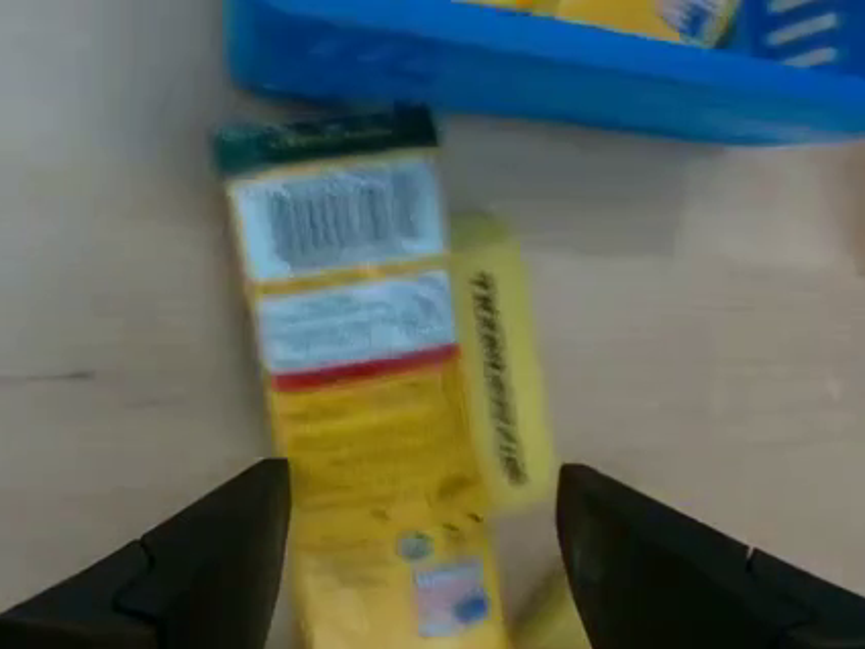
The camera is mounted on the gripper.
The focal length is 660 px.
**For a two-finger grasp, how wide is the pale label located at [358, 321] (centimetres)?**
approx. 1.3 centimeters

